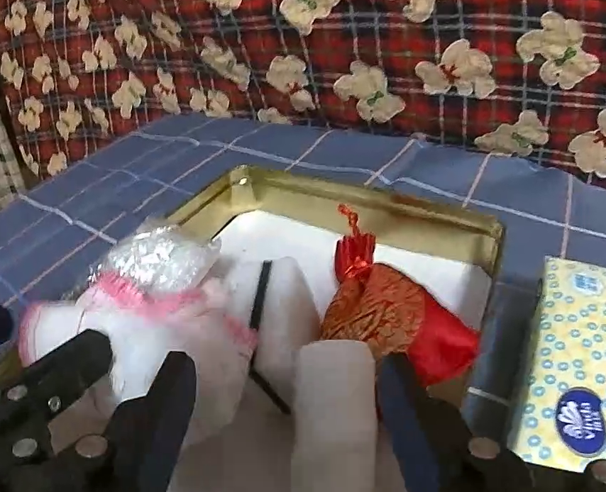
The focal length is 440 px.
spatial distance the surface at column 84, row 257 to the surface at column 284, row 102 (centimeters): 30.0
Euclidean distance the surface at column 362, row 348 to the surface at column 14, row 461 (centimeters): 12.0
relative depth the surface at column 111, row 14 wrt the surface at column 362, row 348 (centimeters): 41.2
estimated 3D distance, the surface at column 190, row 37 to the surface at column 274, row 476 (centimeters): 51.2
the surface at column 84, row 257 distance from viewpoint (centimeters): 33.0
the surface at column 274, row 476 camera depth (centimeters): 17.1
range to the surface at column 14, row 461 (centimeters): 6.7
the surface at column 284, row 102 distance from lens (centimeters): 50.6
